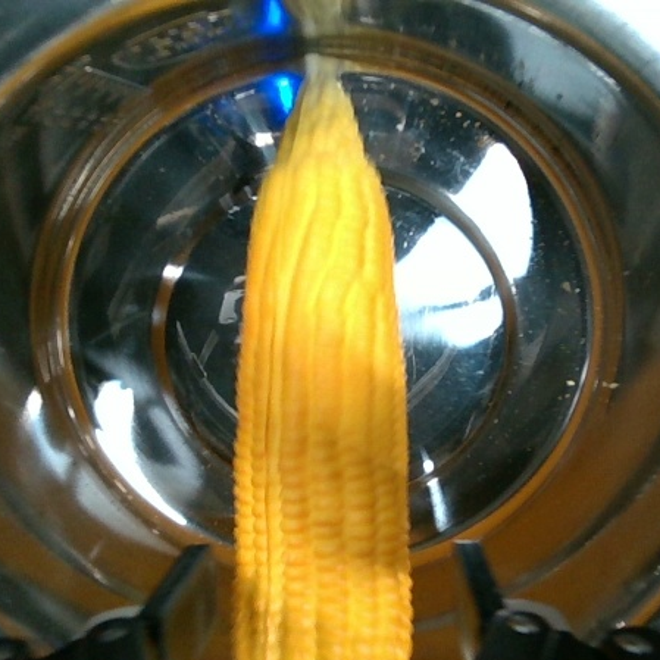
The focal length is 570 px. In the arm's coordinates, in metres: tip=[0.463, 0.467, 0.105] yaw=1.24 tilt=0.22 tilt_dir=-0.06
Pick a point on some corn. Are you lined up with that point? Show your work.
Corn: at (321, 635)
Spot straight below the gripper: (335, 560)
Error right in the image ≈ -0.005 m
Error up in the image ≈ -0.017 m
Image right, in the arm's axes = (cos(yaw), sin(yaw)) = (cos(1.24), sin(1.24)) = (0.325, 0.946)
Image up, in the arm's axes = (-sin(yaw), cos(yaw)) = (-0.946, 0.325)
Move = error right · image right + error up · image up = -0.005 · (0.325, 0.946) + (-0.017) · (-0.946, 0.325) = (0.014, -0.010) m
Goal = tip + move = (0.463, 0.467) + (0.014, -0.010) = (0.477, 0.457) m
Length of the move = √(0.014² + (-0.010)²) = 0.017 m
Lined up (within 0.02 m)? 0.017 < 0.02, so yes
